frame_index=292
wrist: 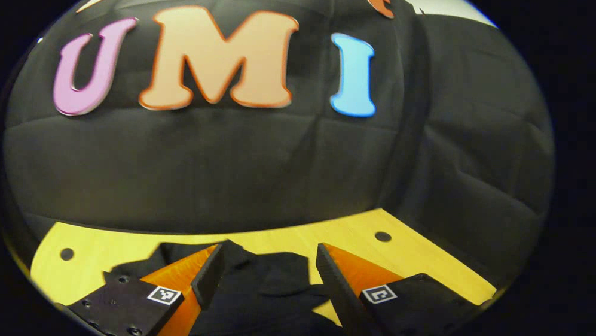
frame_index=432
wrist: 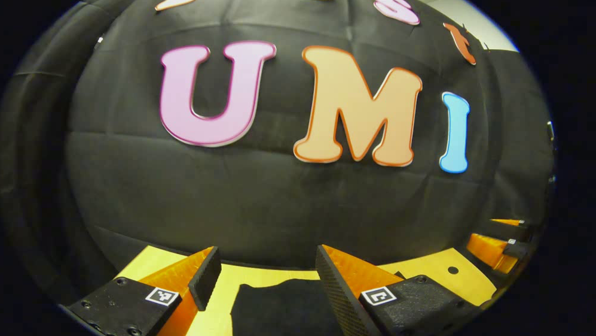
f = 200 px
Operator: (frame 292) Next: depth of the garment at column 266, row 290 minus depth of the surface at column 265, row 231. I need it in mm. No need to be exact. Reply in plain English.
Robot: -207 mm, approximately.
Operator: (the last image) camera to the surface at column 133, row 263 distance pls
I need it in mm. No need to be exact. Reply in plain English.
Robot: Roughly 270 mm from the viewpoint.
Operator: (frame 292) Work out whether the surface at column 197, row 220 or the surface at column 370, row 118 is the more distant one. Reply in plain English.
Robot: The surface at column 370, row 118 is further away.
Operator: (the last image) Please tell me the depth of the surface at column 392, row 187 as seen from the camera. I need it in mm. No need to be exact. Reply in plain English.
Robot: Roughly 451 mm from the viewpoint.
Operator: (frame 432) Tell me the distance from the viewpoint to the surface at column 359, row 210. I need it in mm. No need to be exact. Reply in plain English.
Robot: Looks like 447 mm.
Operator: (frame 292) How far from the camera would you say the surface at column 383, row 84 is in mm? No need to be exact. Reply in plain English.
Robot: It's roughly 473 mm from the lens.
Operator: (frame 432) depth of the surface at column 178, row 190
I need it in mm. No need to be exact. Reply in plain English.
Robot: It's roughly 392 mm from the lens.
